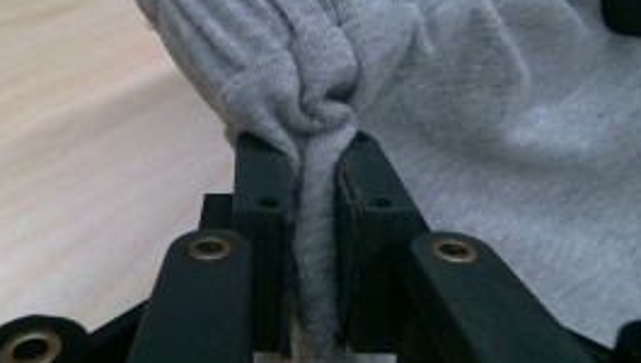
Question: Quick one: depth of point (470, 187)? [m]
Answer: 0.121

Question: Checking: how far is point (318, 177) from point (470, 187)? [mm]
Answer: 42

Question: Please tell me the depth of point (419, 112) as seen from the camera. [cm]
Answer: 11.6

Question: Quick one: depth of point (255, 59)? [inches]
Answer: 3.8

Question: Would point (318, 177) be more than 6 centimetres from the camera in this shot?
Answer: yes

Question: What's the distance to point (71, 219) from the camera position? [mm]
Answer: 186

